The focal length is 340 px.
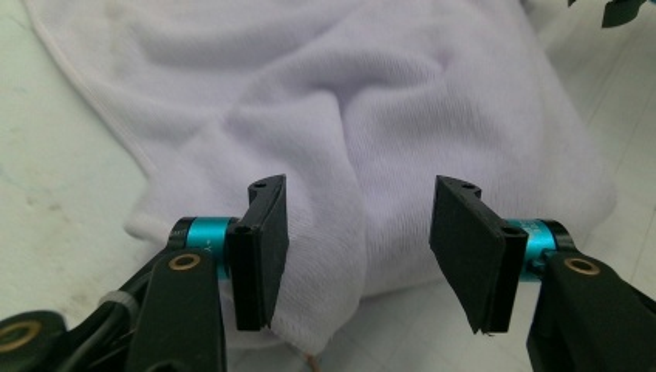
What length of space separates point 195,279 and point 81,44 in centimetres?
25.5

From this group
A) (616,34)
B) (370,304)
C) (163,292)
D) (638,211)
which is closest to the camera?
(163,292)

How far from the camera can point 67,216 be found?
169 mm

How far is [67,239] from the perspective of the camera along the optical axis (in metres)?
0.162

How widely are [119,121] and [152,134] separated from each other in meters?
0.024

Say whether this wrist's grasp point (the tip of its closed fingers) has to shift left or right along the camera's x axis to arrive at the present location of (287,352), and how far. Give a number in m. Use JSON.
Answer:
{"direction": "left", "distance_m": 0.027}

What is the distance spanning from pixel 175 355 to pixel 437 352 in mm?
125

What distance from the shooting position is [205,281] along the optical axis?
6.4 centimetres

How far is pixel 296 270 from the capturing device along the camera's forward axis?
106 millimetres

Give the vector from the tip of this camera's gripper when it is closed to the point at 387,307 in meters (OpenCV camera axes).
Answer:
(0.017, 0.047, 0.037)

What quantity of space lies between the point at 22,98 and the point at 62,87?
23 mm

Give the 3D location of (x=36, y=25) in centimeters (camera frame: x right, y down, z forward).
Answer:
(-21.3, -11.7, 24.4)

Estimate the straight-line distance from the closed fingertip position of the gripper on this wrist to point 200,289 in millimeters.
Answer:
63

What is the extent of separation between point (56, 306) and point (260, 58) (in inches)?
6.72

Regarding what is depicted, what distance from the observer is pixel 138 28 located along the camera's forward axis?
24.5cm

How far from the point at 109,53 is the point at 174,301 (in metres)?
0.240

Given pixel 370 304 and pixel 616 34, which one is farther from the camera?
pixel 616 34

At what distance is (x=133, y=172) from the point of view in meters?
0.183

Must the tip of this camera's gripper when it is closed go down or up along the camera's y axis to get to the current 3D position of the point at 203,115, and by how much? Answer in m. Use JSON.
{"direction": "up", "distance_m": 0.050}

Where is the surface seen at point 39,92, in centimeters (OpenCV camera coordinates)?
(-18.3, -5.9, 21.1)

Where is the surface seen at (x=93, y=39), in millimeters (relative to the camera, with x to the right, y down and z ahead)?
(-167, -104, 237)

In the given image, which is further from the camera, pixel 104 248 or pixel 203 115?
pixel 203 115

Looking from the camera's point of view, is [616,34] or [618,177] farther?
[616,34]

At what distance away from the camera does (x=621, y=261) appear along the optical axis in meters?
0.165

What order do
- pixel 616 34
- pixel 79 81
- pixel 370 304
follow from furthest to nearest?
pixel 616 34 > pixel 79 81 > pixel 370 304

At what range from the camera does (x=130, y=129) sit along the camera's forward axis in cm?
19.7

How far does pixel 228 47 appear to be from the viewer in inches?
8.66
